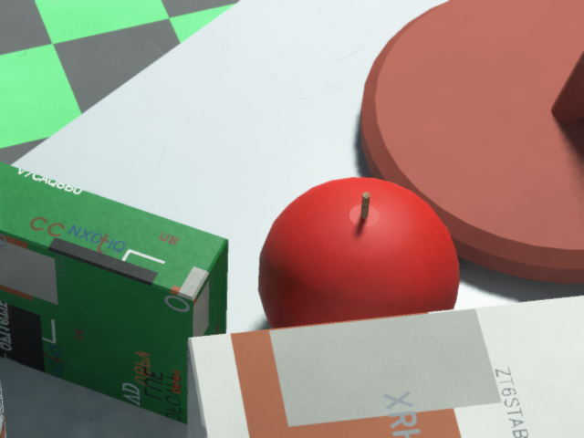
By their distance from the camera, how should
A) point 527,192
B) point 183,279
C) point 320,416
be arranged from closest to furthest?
point 320,416 → point 183,279 → point 527,192

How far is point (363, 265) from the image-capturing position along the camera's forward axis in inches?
27.17

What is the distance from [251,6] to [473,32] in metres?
0.09

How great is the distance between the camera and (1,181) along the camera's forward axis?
0.69 metres

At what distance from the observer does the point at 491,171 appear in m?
0.78

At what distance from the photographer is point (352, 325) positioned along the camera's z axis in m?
0.55

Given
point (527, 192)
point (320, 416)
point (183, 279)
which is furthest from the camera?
point (527, 192)

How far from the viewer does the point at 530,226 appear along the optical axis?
29.90 inches

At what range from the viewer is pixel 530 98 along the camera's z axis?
802 mm

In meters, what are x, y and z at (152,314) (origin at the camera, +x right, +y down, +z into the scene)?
(-0.045, 0.031, 0.680)

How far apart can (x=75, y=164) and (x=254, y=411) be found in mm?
281

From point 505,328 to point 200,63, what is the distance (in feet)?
1.01

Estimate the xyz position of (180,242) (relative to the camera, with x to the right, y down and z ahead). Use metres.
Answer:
(-0.036, 0.007, 0.681)

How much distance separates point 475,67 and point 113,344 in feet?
0.65

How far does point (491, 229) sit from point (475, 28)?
4.09 inches

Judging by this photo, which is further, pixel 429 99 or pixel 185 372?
pixel 429 99

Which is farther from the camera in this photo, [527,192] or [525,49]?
[525,49]

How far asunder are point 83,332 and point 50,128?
0.13 metres

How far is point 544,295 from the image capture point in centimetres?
76.2

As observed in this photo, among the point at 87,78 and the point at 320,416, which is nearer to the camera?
the point at 320,416

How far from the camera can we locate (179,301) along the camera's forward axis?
2.196 feet

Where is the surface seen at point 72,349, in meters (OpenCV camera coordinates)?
(-0.074, 0.044, 0.713)

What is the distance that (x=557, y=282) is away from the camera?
29.90 inches
